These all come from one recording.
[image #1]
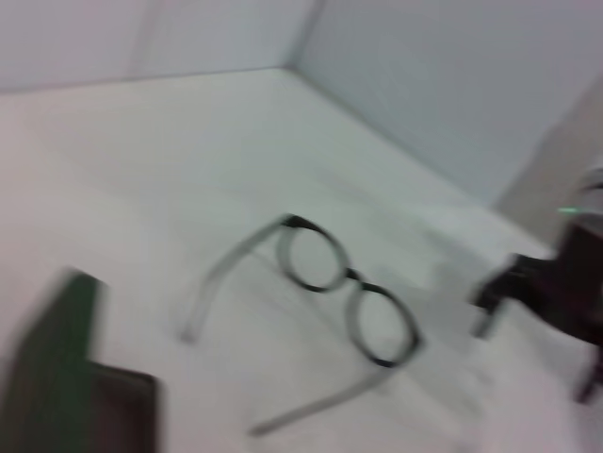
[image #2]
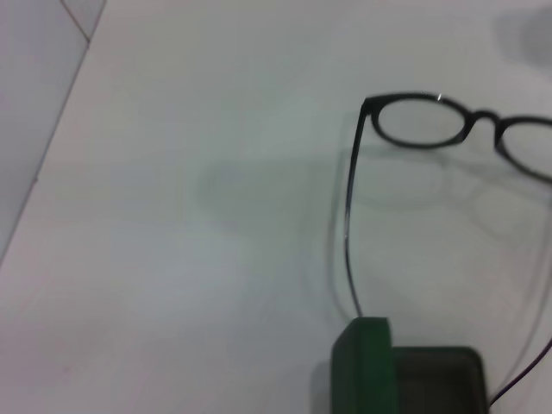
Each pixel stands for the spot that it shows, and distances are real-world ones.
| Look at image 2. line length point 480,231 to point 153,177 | 9.0 in |
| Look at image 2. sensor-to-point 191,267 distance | 13.9 in |
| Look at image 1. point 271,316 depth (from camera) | 17.5 in |
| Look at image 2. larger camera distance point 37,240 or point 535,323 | point 37,240 |
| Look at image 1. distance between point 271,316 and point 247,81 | 19.1 in |
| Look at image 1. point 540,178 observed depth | 33.6 in |
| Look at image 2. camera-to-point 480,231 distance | 12.8 in |
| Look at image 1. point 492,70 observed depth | 31.9 in |
